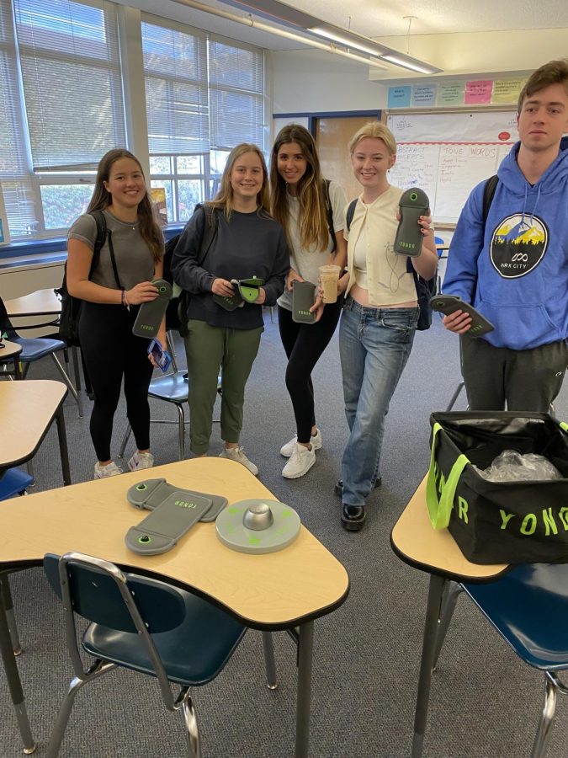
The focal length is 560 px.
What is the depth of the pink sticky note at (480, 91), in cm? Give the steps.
Opposite edges: (464, 92), (492, 92)
Physical span ≈ 29.9 cm
Apparent span = 492 - 464 = 28 px
Depth = focal length × physical span / apparent span = 560 × 29.9 / 28 = 598.0 cm
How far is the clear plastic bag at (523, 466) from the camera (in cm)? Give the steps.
Opposite edges: (473, 466), (554, 466)
Physical span ≈ 18.4 cm
Apparent span = 554 - 473 = 81 px
Depth = focal length × physical span / apparent span = 560 × 18.4 / 81 = 127.2 cm
